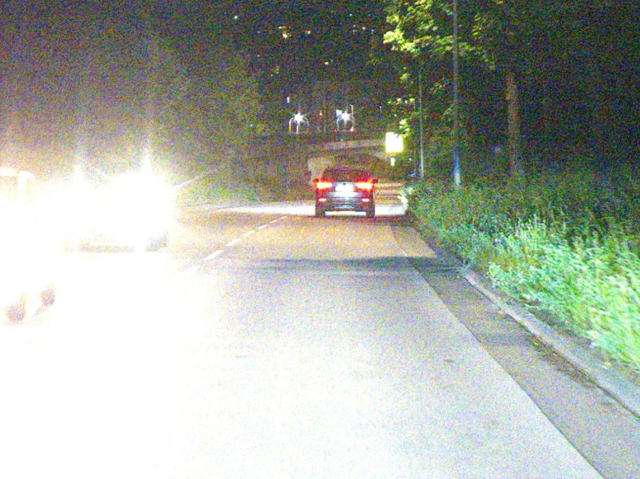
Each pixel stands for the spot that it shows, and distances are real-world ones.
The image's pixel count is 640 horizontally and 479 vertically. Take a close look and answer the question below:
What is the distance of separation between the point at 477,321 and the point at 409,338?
1899 millimetres

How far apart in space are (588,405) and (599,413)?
464 mm

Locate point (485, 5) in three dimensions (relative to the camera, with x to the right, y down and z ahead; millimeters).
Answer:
(3868, -5439, 51232)

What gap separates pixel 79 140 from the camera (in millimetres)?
68519

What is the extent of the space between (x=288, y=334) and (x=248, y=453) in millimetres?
8122

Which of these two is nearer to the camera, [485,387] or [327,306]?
[485,387]

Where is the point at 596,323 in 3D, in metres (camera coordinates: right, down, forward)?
(2.23, 0.67, 17.70)

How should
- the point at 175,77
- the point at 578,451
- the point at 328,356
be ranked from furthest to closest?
the point at 175,77
the point at 328,356
the point at 578,451

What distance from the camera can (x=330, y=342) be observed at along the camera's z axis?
749 inches

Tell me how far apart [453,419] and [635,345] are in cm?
242

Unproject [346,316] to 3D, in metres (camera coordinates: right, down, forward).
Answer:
(0.27, 0.77, 22.01)

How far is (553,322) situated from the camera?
18736 mm

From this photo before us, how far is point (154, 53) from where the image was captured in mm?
69204

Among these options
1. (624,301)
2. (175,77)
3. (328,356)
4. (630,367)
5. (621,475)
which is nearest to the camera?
(621,475)

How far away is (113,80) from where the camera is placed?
225 feet

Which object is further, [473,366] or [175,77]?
[175,77]

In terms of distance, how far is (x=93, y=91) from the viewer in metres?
69.0

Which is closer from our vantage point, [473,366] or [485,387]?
[485,387]

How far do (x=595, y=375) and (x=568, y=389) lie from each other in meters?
1.09

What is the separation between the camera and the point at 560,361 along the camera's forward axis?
17340mm

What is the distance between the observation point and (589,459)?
1154cm

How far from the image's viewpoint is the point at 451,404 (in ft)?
46.5

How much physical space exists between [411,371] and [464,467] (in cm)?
523
